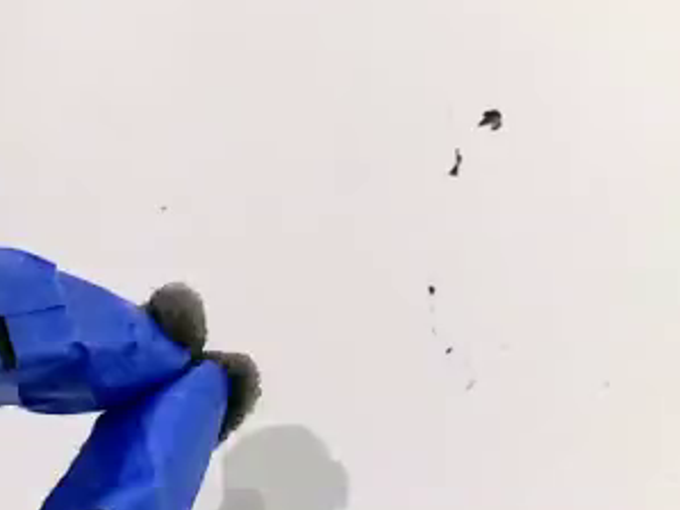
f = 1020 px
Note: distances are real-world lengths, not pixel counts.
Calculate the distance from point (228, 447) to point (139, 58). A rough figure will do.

about 8 cm

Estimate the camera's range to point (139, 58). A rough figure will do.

about 20 cm

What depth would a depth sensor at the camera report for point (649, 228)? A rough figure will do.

about 14 cm

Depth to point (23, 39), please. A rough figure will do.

about 22 cm

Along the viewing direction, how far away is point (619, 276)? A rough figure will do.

about 14 cm

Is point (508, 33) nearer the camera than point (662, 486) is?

nope

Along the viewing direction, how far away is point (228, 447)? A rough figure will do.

about 16 cm

